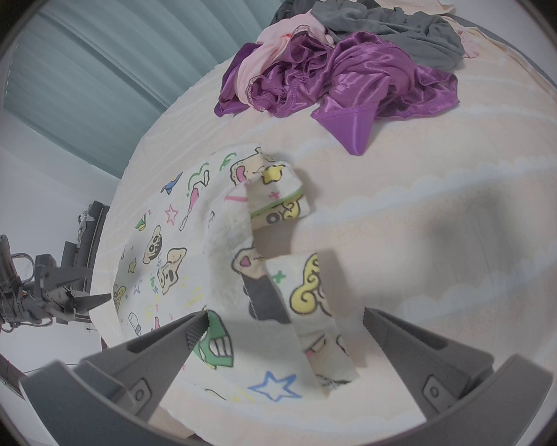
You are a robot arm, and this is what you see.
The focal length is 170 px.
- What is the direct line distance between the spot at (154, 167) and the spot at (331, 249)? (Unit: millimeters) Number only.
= 535
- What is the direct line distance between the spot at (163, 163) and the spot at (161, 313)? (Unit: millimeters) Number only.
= 395
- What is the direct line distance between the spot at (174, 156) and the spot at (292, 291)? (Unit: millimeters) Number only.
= 408
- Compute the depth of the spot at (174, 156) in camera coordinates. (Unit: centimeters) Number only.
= 34.1
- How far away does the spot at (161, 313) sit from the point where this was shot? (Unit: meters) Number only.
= 0.127
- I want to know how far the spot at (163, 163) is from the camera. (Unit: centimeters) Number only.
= 37.2
